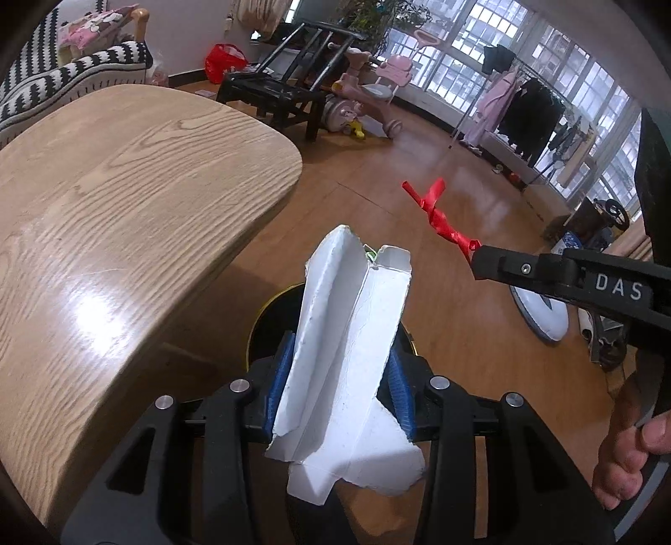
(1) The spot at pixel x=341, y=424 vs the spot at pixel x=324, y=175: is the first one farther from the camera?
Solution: No.
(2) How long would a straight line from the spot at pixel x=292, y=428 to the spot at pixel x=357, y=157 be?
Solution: Close to 132.4 centimeters.
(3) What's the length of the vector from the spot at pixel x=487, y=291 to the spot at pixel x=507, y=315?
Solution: Around 13.9 centimeters, point to point.
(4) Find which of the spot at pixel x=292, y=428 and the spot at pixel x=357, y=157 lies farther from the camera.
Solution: The spot at pixel x=357, y=157, by depth.
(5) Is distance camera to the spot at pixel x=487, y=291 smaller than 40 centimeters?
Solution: No.
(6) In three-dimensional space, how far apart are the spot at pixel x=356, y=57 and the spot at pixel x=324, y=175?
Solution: Straight line: 69.5 centimeters.
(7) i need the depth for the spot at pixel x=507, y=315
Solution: 90.0 centimeters, roughly.
